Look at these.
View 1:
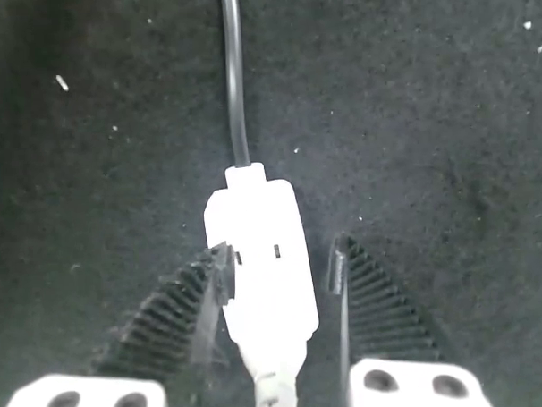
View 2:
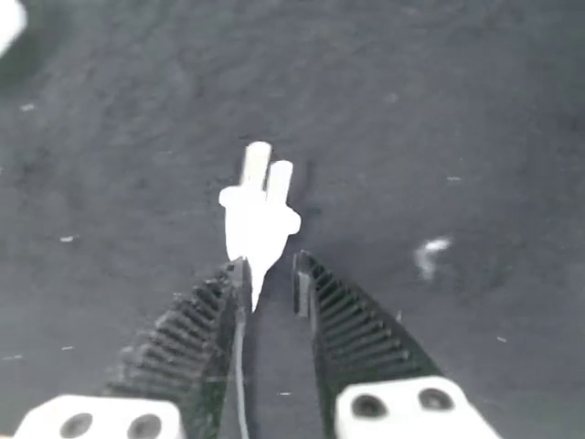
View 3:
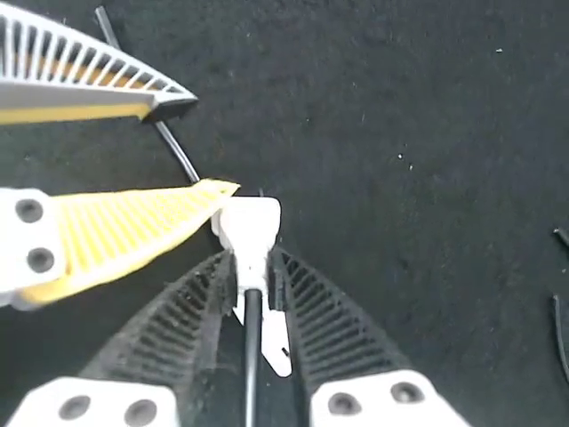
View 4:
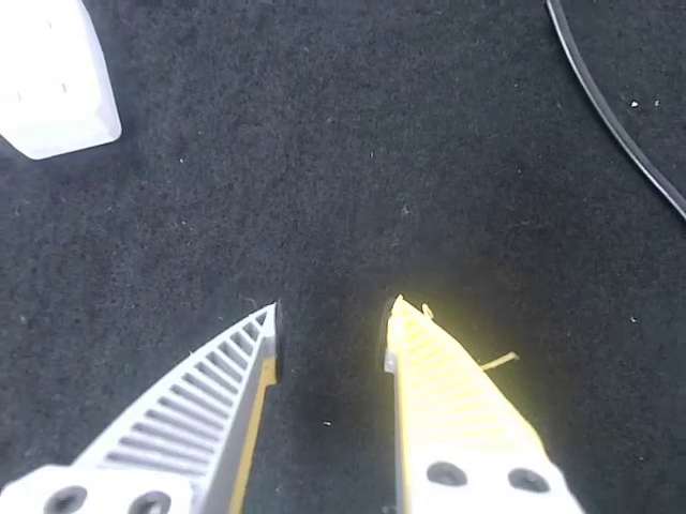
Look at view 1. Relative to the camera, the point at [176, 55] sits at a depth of 12 centimeters.
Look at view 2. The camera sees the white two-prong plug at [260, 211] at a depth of 12 centimeters.
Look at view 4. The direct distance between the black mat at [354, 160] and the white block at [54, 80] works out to 9 centimeters.
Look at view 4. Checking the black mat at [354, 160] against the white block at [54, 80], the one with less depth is the white block.
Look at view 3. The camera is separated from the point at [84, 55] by 11 centimeters.
